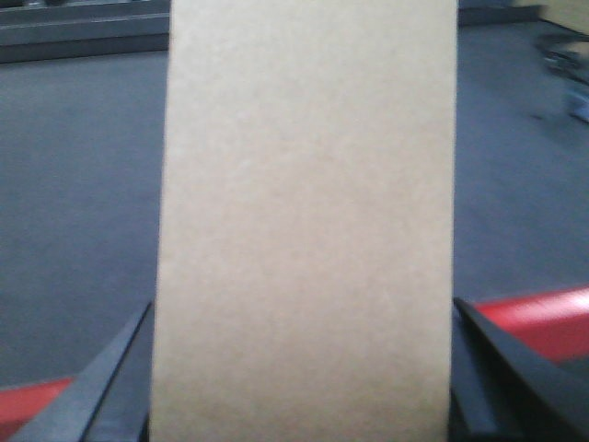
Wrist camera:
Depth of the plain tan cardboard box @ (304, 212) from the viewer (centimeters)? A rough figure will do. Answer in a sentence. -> Along the camera's viewing axis, the plain tan cardboard box @ (304, 212) is 8 centimeters out.
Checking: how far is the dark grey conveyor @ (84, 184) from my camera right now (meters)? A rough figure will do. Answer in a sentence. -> From the lens, the dark grey conveyor @ (84, 184) is about 0.69 meters away.
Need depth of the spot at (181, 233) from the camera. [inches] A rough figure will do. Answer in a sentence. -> In camera coordinates, the spot at (181, 233) has a depth of 3 inches.
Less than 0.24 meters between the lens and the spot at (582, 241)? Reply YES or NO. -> NO.
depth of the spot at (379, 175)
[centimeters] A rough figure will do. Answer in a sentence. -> The camera is separated from the spot at (379, 175) by 8 centimeters.
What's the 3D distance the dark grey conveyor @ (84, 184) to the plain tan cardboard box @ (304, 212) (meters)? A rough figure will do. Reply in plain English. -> Straight-line distance, the dark grey conveyor @ (84, 184) to the plain tan cardboard box @ (304, 212): 0.69 meters.
